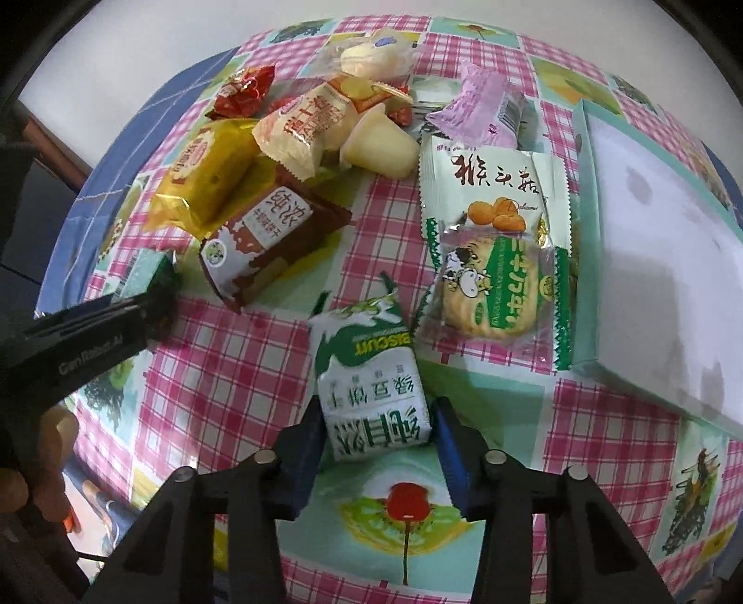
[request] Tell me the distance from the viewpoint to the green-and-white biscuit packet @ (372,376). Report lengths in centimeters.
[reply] Around 10.6 cm
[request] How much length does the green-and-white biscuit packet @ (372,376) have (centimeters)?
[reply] Around 6.0 cm
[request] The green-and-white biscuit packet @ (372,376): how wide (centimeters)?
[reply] Around 3.9 cm
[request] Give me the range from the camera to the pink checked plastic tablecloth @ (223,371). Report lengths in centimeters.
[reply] Around 14.0 cm
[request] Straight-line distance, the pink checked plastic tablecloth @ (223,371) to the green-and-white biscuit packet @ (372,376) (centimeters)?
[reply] Around 9.0 cm
